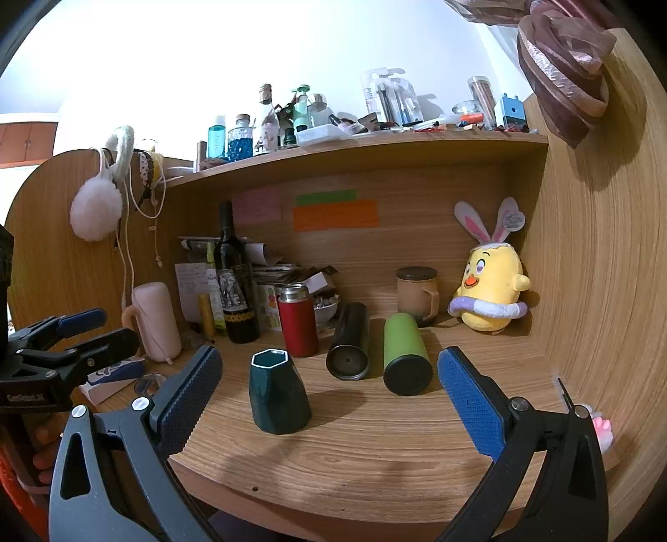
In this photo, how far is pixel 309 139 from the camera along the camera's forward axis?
34.3cm

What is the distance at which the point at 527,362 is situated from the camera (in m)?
0.314

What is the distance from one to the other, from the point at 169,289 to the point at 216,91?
62.5 centimetres

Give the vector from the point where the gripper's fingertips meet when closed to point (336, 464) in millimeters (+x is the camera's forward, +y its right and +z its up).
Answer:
(83, 7, -155)

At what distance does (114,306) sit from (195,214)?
0.333 metres

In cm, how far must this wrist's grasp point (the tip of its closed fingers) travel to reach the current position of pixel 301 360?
33.1

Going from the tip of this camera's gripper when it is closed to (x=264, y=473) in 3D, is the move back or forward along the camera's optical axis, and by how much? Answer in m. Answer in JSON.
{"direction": "forward", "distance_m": 0.071}

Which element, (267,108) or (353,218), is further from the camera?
(353,218)

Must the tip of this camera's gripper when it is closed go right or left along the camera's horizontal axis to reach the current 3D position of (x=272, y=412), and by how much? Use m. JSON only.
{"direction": "left", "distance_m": 0.064}

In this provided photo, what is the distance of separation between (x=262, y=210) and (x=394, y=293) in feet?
1.294

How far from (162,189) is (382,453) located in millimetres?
612

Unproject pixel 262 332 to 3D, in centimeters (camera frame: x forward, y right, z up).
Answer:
(56.9, -15.3, -12.6)

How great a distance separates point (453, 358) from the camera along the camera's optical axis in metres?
0.095

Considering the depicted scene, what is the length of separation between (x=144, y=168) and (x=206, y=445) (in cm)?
53.2

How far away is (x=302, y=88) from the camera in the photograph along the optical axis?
1.575ft

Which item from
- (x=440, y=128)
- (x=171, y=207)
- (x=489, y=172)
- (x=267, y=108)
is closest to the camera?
(x=440, y=128)

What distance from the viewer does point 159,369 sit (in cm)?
39.6

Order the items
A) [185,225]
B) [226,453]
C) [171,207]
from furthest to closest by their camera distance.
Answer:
[185,225]
[171,207]
[226,453]

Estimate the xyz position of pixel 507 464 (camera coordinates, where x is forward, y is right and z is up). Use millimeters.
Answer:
(41, 46, -49)

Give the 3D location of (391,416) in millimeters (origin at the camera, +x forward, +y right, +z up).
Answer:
(278, 77, -173)

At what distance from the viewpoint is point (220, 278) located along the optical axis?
0.482 m

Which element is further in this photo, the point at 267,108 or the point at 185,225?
the point at 185,225

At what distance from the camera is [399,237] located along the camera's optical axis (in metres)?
0.570

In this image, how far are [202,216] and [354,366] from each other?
1.843 feet

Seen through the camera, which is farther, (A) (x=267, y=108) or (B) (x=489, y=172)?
(B) (x=489, y=172)

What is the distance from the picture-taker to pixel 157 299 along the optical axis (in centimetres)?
40.5

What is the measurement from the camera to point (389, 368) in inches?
12.15
